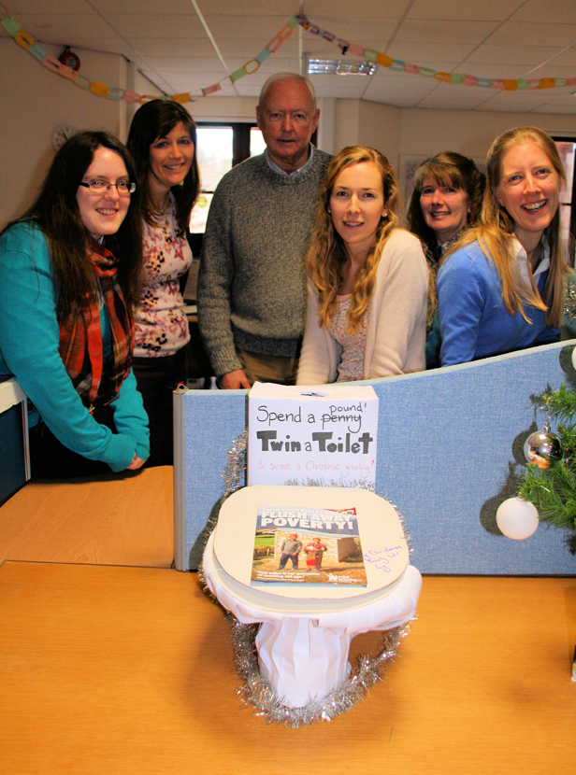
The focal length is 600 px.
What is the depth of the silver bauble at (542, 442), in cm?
87.8
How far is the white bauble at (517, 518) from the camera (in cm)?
90.1
